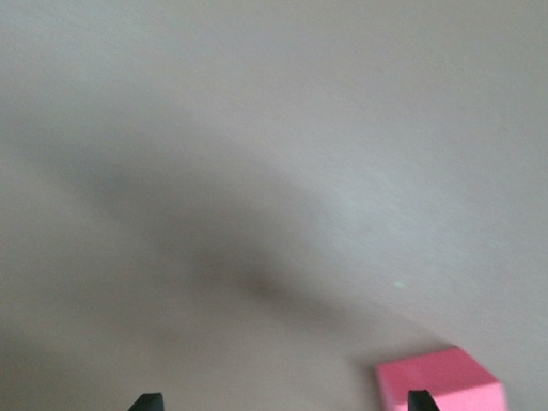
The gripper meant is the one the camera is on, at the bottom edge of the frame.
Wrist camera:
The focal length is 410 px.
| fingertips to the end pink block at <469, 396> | 9.4 centimetres to the right / 2.7 centimetres down / 5.2 centimetres forward |
